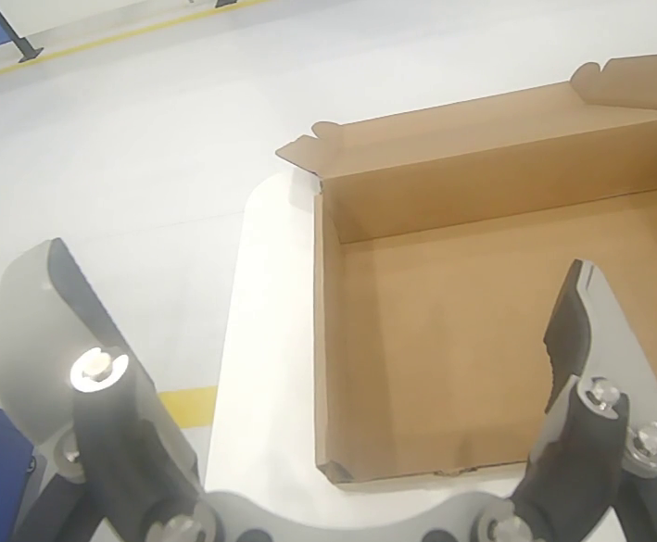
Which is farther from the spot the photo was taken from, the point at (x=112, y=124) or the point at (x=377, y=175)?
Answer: The point at (x=112, y=124).
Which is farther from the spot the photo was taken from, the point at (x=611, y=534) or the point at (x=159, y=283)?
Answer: The point at (x=159, y=283).
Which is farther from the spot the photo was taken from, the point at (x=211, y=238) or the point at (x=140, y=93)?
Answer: The point at (x=140, y=93).
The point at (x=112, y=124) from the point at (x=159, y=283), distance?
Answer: ~117 centimeters.
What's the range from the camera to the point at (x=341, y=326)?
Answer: ~35 centimeters.
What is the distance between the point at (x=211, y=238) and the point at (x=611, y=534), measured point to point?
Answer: ~143 centimeters.
